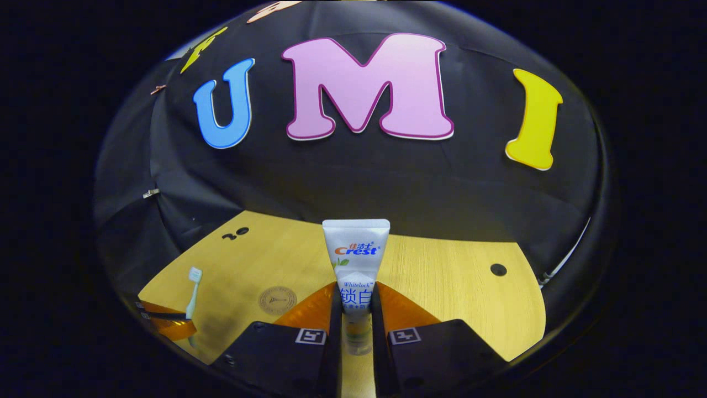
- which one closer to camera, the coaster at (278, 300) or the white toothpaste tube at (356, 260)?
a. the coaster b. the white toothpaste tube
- b
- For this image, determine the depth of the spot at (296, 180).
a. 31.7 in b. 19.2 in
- b
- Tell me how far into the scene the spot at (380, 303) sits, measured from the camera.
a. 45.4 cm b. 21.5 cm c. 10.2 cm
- c
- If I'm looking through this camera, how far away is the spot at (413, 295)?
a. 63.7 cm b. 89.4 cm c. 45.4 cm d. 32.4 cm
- d
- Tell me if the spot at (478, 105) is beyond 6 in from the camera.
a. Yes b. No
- a
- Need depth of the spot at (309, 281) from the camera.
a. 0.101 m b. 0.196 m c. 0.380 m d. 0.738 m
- c
